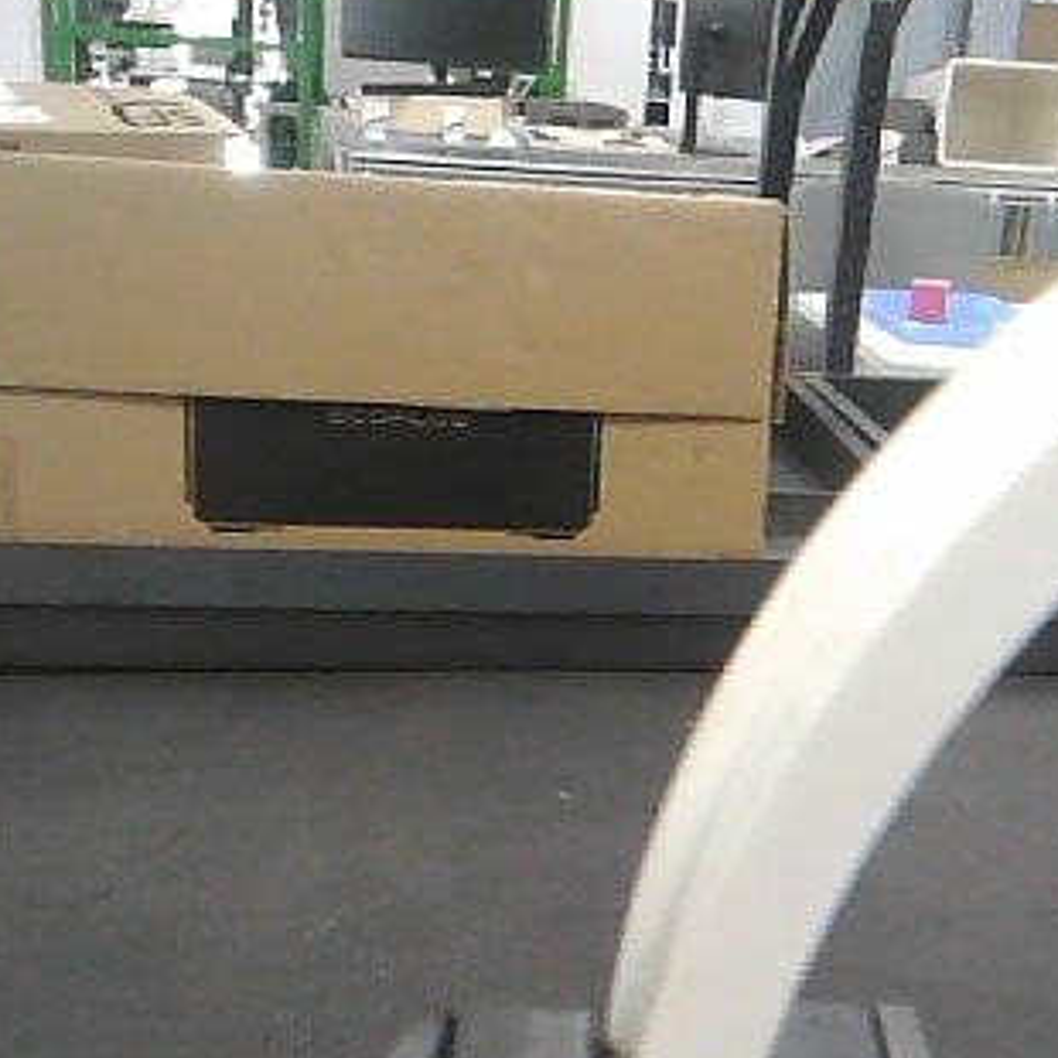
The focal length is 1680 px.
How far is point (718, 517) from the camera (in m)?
1.02
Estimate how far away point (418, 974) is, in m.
0.71
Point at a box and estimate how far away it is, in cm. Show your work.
Position in the image: (302, 356)
Edge pixels: (359, 546), (376, 177)
Size in the image = sqrt((376 - 359)^2 + (546 - 177)^2) = 369 px
Physical size ≈ 20.8 cm
Depth = focal length * physical size / size in the image = 1680 * 20.8 / 369 = 94.7 cm
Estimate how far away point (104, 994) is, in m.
0.69
